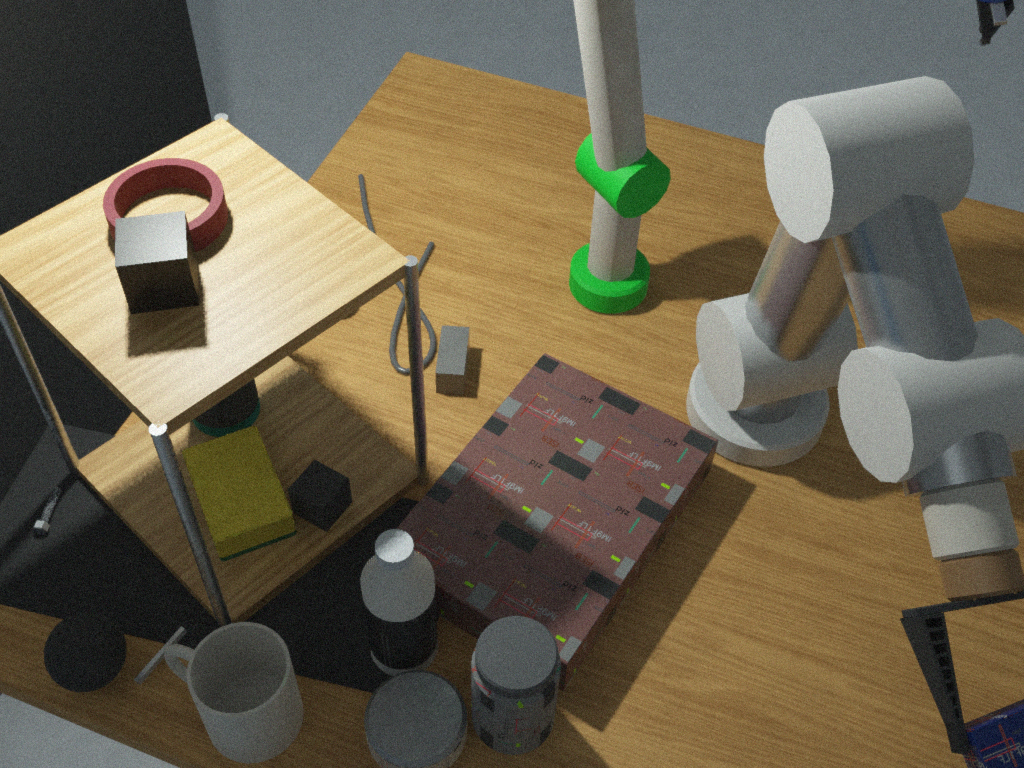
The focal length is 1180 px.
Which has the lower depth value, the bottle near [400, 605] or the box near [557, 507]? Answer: The bottle.
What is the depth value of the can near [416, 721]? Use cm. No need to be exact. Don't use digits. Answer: Ninety-seven centimetres.
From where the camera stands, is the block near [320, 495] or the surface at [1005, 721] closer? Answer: The surface at [1005, 721].
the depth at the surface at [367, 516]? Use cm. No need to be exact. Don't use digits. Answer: One hundred twelve centimetres.
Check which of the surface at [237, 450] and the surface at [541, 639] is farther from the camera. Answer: The surface at [237, 450].
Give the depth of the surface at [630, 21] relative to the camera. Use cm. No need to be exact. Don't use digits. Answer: One hundred three centimetres.
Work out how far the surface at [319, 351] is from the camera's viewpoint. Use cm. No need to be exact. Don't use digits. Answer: One hundred twenty-seven centimetres.
